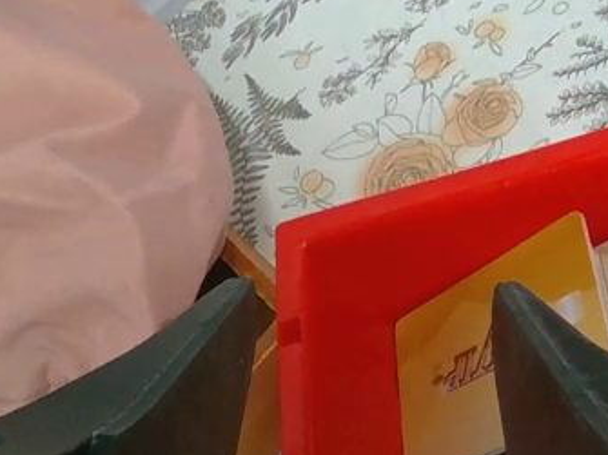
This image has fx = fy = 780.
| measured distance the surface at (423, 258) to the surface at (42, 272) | 4.4 in. |
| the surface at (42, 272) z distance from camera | 9.2 in. |
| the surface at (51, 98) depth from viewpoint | 10.5 in. |
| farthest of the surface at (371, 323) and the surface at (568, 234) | The surface at (371, 323). |
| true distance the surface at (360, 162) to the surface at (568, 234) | 5.2 in. |
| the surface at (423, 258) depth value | 9.0 in. |
